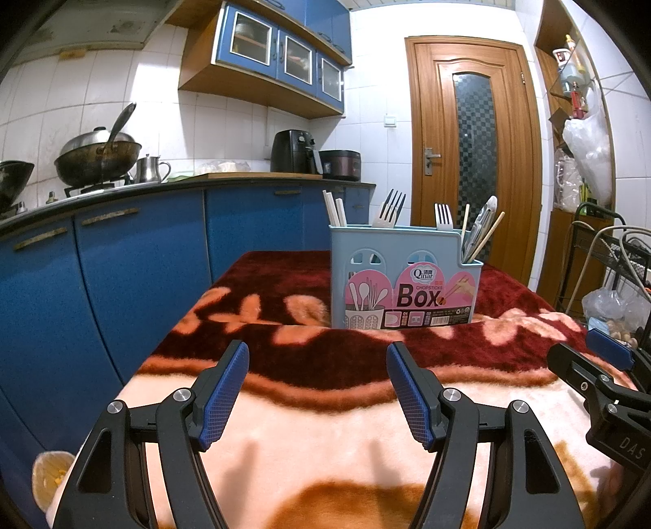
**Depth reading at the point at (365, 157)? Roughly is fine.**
About 156 cm

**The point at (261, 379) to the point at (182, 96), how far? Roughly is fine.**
About 131 cm

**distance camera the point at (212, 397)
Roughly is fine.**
About 7 cm

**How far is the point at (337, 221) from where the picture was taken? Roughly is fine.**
About 29 cm

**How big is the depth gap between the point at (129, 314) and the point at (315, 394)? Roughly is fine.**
About 32 cm

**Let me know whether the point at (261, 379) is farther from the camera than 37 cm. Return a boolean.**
False

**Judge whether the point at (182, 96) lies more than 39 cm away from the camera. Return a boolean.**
True

